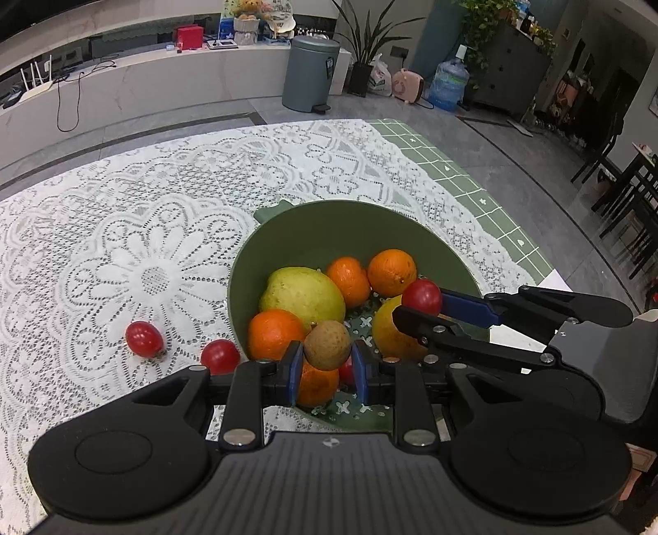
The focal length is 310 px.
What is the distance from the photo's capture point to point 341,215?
0.27m

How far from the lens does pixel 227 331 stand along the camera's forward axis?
25.8 cm

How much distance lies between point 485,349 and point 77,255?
1.278 feet

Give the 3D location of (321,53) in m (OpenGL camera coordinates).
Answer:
(-0.044, 1.073, -1.206)

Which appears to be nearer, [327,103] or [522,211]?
[522,211]

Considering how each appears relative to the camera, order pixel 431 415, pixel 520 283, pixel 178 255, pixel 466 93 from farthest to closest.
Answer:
1. pixel 466 93
2. pixel 520 283
3. pixel 178 255
4. pixel 431 415

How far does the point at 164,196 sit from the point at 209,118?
47.70 inches

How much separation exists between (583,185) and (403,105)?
203.3 cm

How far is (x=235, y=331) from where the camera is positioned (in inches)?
6.82

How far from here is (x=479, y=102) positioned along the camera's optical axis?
2.22 meters

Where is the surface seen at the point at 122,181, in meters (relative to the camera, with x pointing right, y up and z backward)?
(-0.289, 0.131, -0.342)

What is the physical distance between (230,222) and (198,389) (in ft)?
0.93

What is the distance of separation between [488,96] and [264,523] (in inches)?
122.40

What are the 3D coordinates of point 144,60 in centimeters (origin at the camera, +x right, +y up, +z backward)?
(-88.8, 102.5, -99.6)

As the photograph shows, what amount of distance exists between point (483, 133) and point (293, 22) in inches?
62.45

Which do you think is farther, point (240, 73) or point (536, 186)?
point (536, 186)

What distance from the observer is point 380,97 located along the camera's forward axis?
1885mm

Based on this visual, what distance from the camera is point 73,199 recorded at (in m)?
0.30

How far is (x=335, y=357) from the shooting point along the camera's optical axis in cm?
14.5

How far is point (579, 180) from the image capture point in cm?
220.2

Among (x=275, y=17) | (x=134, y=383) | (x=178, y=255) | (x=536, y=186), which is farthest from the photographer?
(x=536, y=186)

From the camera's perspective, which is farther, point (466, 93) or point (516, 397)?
point (466, 93)

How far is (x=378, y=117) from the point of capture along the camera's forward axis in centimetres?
163.3
